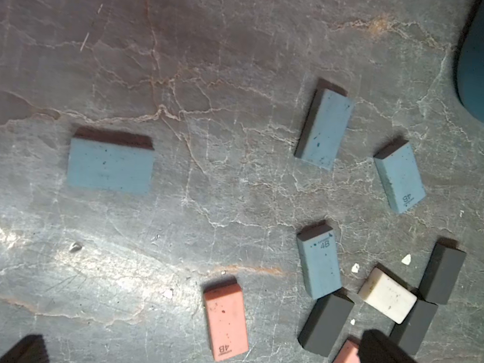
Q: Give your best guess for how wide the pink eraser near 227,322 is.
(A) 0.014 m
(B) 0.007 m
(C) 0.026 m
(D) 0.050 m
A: (C) 0.026 m
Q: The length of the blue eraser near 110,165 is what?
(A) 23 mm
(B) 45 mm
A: (B) 45 mm
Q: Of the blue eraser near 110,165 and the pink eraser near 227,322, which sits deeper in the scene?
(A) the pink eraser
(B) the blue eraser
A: (A) the pink eraser
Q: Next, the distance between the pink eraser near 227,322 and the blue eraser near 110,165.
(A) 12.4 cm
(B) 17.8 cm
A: (A) 12.4 cm
